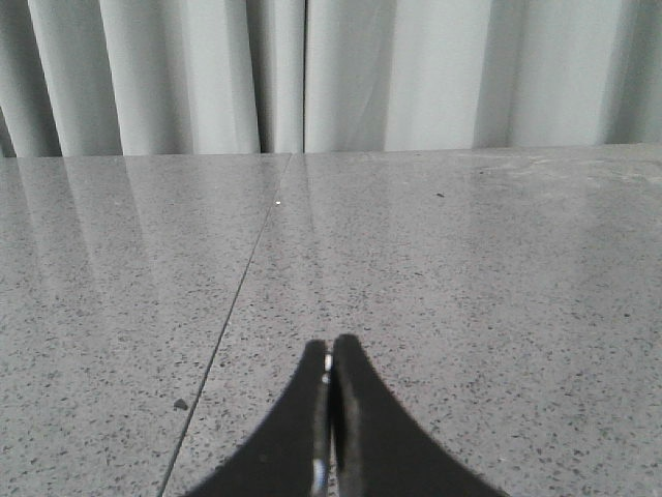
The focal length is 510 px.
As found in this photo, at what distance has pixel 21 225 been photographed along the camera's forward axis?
0.463 m

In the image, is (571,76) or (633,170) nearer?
(633,170)

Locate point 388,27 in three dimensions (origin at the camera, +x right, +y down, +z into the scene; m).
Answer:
(0.077, -0.265, 0.650)

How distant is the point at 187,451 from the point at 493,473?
4.90 inches

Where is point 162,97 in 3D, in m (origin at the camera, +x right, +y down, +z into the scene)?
(-0.221, -0.186, 0.687)

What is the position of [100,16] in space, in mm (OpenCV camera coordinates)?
(-296, -288, 672)

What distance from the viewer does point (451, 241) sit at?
1.324ft

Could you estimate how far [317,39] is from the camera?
63.0cm

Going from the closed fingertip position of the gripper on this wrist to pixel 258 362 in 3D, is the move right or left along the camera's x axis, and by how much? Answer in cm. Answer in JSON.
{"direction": "left", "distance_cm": 4.0}

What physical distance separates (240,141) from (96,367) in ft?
1.512

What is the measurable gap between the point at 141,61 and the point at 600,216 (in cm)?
56.0

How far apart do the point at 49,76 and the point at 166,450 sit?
614 mm

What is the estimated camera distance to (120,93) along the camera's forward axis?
669 mm

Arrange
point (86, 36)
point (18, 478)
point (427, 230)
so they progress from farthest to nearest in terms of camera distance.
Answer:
point (86, 36), point (427, 230), point (18, 478)

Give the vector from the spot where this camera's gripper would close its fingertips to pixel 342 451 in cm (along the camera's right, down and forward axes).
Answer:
(0.0, 0.7, -2.4)

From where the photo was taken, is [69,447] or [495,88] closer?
[69,447]

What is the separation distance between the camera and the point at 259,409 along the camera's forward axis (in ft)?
0.776

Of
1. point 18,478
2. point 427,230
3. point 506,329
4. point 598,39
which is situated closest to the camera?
point 18,478

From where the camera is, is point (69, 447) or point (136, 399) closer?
point (69, 447)

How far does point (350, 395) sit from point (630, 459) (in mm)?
178

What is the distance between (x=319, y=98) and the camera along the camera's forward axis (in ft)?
2.171

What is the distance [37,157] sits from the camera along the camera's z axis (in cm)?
68.8

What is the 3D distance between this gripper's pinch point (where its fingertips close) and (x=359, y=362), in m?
0.020

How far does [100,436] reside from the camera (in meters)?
0.224

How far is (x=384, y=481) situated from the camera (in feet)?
0.205

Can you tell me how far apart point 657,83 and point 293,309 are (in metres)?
0.611

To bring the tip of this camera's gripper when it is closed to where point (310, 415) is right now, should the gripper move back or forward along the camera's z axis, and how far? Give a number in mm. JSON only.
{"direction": "back", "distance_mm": 36}
